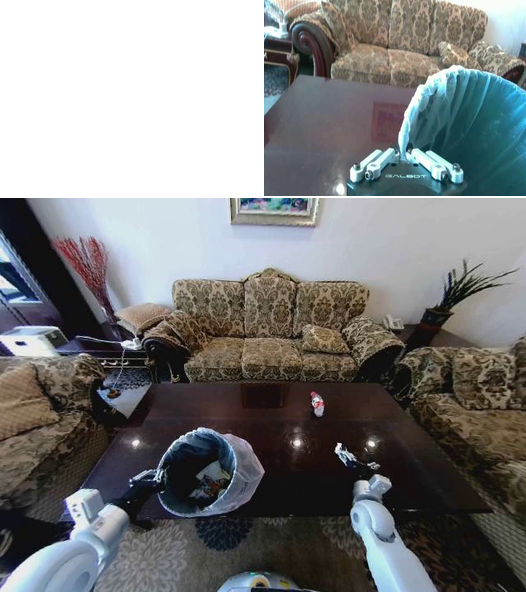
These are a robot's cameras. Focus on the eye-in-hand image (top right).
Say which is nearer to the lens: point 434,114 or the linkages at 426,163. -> linkages at 426,163
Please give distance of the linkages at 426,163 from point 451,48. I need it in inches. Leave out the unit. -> 68.1
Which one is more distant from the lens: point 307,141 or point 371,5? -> point 371,5
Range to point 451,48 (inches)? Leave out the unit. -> 67.6
